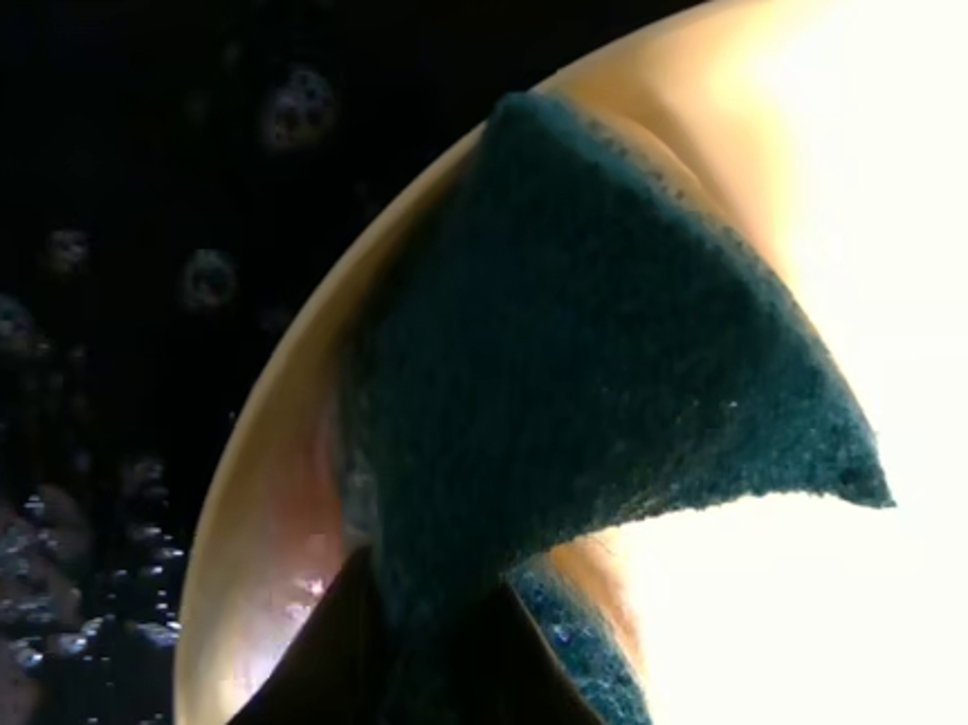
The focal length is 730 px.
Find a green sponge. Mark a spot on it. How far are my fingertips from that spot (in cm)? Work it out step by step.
Where the fingertips would meet: pixel (413, 586), depth ≈ 9.5 cm
Green sponge: pixel (596, 384), depth ≈ 9.0 cm
Forward = object depth - fingertip depth = 9.0 - 9.5 = -0.5 cm
Right of the fingertips ≈ 2.3 cm
Down from the fingertips ≈ -2.7 cm
Total distance = √(forward² + right² + down²) = √((-0.5)² + 2.3² + (-2.7)²) = 3.6 cm
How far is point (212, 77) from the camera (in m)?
0.088
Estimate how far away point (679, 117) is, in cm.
9.5
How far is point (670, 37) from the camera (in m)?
0.090
